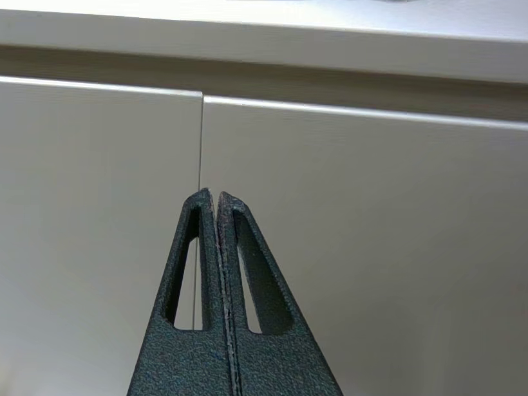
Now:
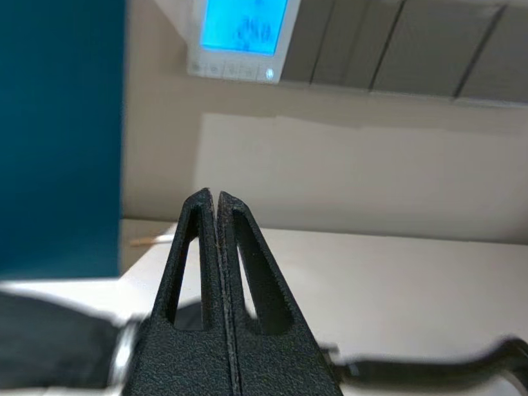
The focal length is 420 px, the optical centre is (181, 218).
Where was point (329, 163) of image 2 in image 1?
out of view
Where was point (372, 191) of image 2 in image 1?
out of view
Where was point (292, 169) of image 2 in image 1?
out of view
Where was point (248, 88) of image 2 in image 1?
out of view
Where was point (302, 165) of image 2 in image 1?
out of view
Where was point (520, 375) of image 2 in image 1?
out of view
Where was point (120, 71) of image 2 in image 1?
out of view
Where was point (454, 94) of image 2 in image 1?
out of view
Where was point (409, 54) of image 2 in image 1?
out of view
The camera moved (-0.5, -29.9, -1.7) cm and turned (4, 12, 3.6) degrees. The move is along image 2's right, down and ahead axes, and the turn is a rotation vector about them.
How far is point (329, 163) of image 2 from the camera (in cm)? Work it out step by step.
In image 1: out of view, so can't triangulate
Depth by eye: about 45.9 cm
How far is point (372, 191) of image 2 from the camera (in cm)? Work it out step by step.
In image 1: out of view, so can't triangulate
Depth by eye: about 48.4 cm
